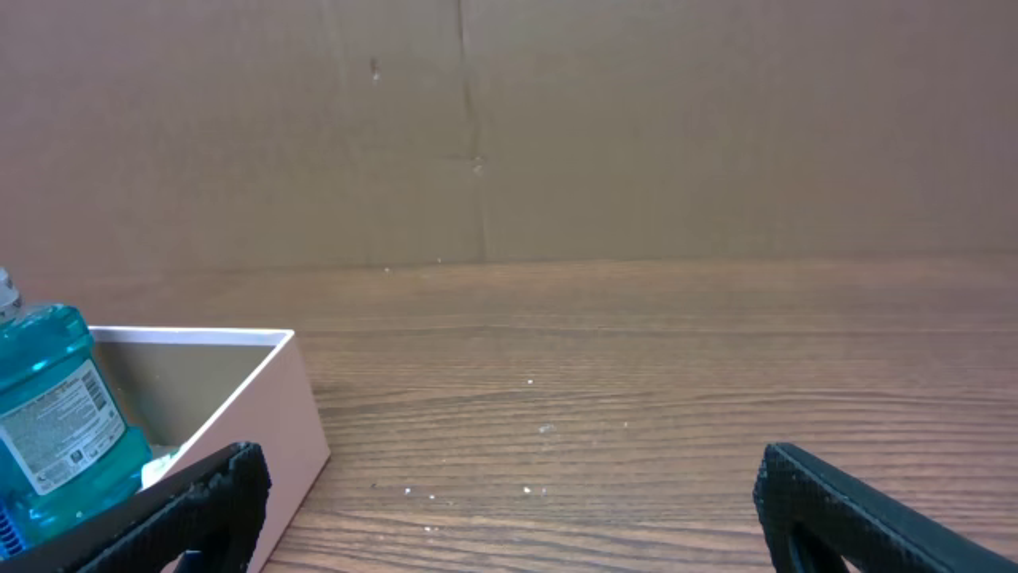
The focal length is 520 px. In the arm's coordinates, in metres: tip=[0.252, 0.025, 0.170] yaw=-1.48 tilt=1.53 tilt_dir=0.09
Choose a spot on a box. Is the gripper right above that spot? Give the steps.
Box: at (210, 387)
Spot straight below the gripper: below the image
Error right in the image ≈ -0.207 m
Error up in the image ≈ 0.204 m
Image right, in the arm's axes = (cos(yaw), sin(yaw)) = (cos(-1.48), sin(-1.48)) = (0.091, -0.996)
Image up, in the arm's axes = (-sin(yaw), cos(yaw)) = (0.996, 0.091)
Move = error right · image right + error up · image up = -0.207 · (0.091, -0.996) + 0.204 · (0.996, 0.091) = (0.184, 0.225) m
Goal = tip + move = (0.252, 0.025) + (0.184, 0.225) = (0.436, 0.250) m
Length of the move = √(0.184² + 0.225²) = 0.291 m
Lined up (within 0.02 m)? 0.291 ≥ 0.02, so no
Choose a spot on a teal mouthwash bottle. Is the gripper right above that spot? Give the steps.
Teal mouthwash bottle: at (75, 454)
Spot straight below the gripper: below the image
Error right in the image ≈ -0.264 m
Error up in the image ≈ 0.153 m
Image right, in the arm's axes = (cos(yaw), sin(yaw)) = (cos(-1.48), sin(-1.48)) = (0.091, -0.996)
Image up, in the arm's axes = (-sin(yaw), cos(yaw)) = (0.996, 0.091)
Move = error right · image right + error up · image up = -0.264 · (0.091, -0.996) + 0.153 · (0.996, 0.091) = (0.128, 0.277) m
Goal = tip + move = (0.252, 0.025) + (0.128, 0.277) = (0.380, 0.302) m
Length of the move = √(0.128² + 0.277²) = 0.305 m
Lined up (within 0.02 m)? 0.305 ≥ 0.02, so no
